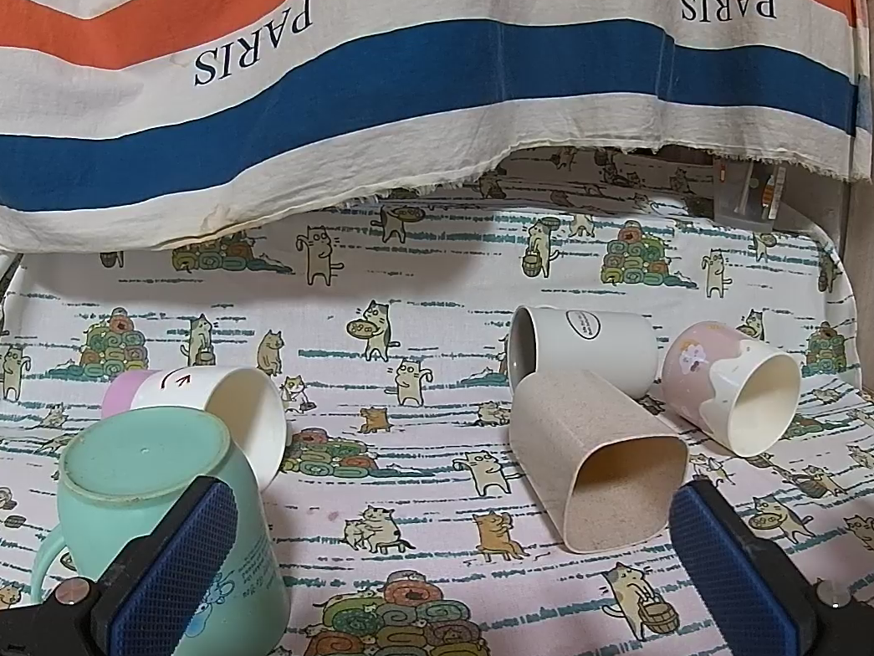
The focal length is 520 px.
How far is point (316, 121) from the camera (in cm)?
31.3
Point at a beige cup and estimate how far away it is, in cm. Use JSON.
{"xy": [602, 466], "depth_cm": 29.8}
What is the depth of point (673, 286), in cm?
48.2
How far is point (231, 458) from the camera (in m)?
0.170
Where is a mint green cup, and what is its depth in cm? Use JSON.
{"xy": [133, 462], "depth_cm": 15.4}
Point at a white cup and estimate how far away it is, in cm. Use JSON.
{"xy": [240, 394], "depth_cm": 28.3}
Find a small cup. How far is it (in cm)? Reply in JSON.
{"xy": [611, 345], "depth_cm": 38.9}
